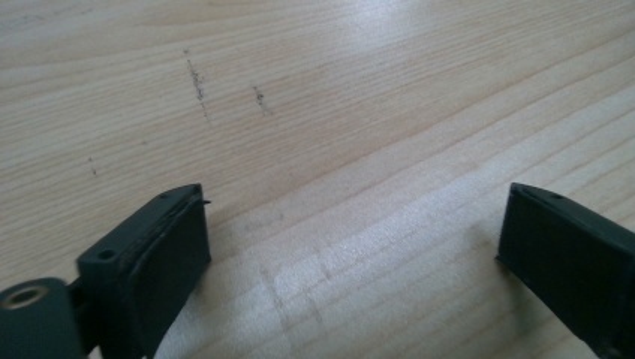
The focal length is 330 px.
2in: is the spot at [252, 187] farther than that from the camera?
yep

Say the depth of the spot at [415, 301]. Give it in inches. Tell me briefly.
The depth of the spot at [415, 301] is 3.6in.

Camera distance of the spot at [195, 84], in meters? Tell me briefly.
In this image, the depth of the spot at [195, 84] is roughly 0.130m.

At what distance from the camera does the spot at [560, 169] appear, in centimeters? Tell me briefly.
The distance between the lens and the spot at [560, 169] is 11.0cm.

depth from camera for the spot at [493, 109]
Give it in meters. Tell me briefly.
Relative to the camera, the spot at [493, 109] sits at a depth of 0.121m.

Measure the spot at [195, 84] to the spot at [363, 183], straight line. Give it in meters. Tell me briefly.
Measured in 3D, the distance from the spot at [195, 84] to the spot at [363, 183] is 0.078m.

